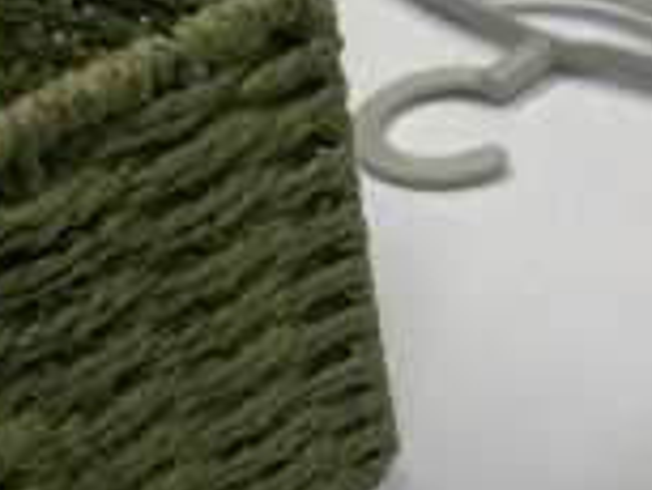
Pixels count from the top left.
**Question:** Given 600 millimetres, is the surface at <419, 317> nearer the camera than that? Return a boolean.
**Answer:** True

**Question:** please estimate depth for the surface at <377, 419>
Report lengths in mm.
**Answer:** 199 millimetres

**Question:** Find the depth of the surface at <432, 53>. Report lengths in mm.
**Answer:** 364 millimetres

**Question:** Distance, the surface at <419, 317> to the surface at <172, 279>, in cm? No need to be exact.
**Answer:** 12 centimetres

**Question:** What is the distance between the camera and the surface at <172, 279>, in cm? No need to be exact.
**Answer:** 14 centimetres

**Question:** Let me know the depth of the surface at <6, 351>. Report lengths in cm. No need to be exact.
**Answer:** 13 centimetres

